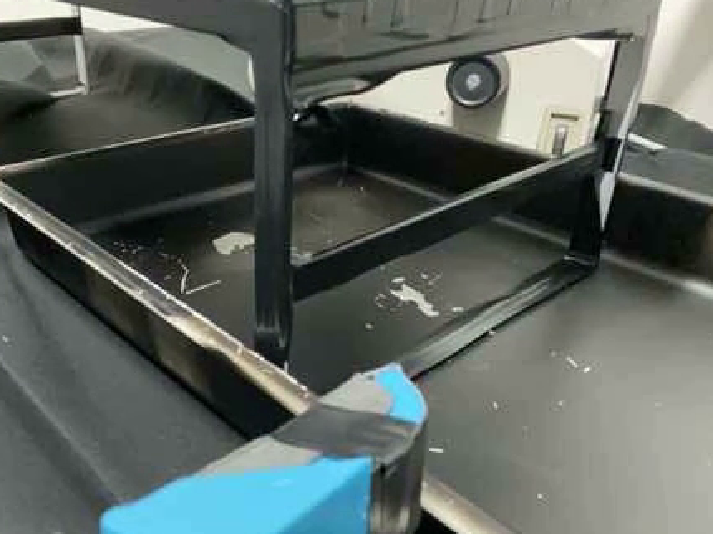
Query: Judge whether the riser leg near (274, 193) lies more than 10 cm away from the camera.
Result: Yes
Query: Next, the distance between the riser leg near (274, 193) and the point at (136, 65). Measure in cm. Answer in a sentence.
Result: The vector from the riser leg near (274, 193) to the point at (136, 65) has a length of 58.4 cm.
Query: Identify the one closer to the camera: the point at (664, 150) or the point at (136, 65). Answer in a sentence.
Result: From the camera's viewpoint, the closer of the point at (664, 150) and the point at (136, 65) is the point at (664, 150).
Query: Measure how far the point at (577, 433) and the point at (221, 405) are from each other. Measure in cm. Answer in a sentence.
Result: The 3D distance between the point at (577, 433) and the point at (221, 405) comes to 14.0 cm.
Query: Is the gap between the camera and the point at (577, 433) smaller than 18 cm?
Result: No
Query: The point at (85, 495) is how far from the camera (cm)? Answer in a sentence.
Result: The z-distance from the camera to the point at (85, 495) is 23.5 cm.
